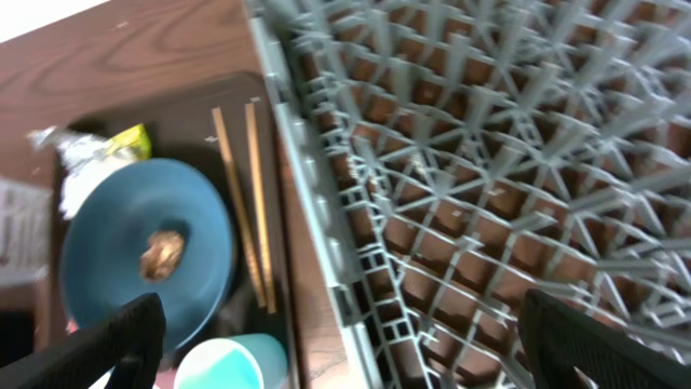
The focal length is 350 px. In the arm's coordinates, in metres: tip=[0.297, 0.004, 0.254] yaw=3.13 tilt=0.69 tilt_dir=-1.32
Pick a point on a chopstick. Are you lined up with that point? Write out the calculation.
Chopstick: pixel (231, 172)
Where the gripper would land, going straight down: (398, 291)
Offset right in the image ≈ -0.187 m
Offset up in the image ≈ 0.129 m
Image right, in the arm's axes = (cos(yaw), sin(yaw)) = (cos(3.13), sin(3.13)) = (-1.000, 0.012)
Image up, in the arm's axes = (-sin(yaw), cos(yaw)) = (-0.012, -1.000)
Move = offset right × image right + offset up × image up = -0.187 × (-1.000, 0.012) + 0.129 × (-0.012, -1.000) = (0.185, -0.131) m
Target = tip + move = (0.297, 0.004) + (0.185, -0.131) = (0.482, -0.127) m
Distance to move = √(0.185² + (-0.131)²) = 0.227 m
Lined up (within 0.02 m)? 0.227 ≥ 0.02, so no
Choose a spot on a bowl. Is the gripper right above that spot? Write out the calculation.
Bowl: pixel (157, 196)
Where the gripper would land, going straight down: (398, 291)
Offset right in the image ≈ -0.273 m
Offset up in the image ≈ 0.102 m
Image right, in the arm's axes = (cos(yaw), sin(yaw)) = (cos(3.13), sin(3.13)) = (-1.000, 0.012)
Image up, in the arm's axes = (-sin(yaw), cos(yaw)) = (-0.012, -1.000)
Move = offset right × image right + offset up × image up = -0.273 × (-1.000, 0.012) + 0.102 × (-0.012, -1.000) = (0.272, -0.105) m
Target = tip + move = (0.297, 0.004) + (0.272, -0.105) = (0.569, -0.101) m
Distance to move = √(0.272² + (-0.105)²) = 0.292 m
Lined up (within 0.02 m)? 0.292 ≥ 0.02, so no
